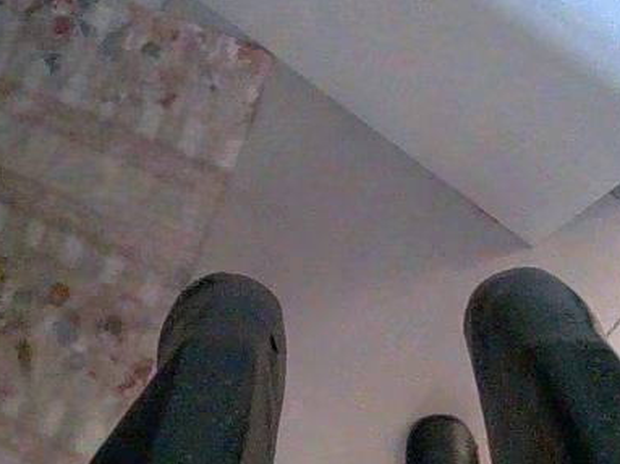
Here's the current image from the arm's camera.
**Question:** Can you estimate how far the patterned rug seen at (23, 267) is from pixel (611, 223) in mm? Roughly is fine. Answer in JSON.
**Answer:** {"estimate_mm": 600}

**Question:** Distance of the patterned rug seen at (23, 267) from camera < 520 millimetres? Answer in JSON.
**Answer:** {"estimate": false}

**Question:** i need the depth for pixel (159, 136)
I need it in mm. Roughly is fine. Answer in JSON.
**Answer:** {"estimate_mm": 704}

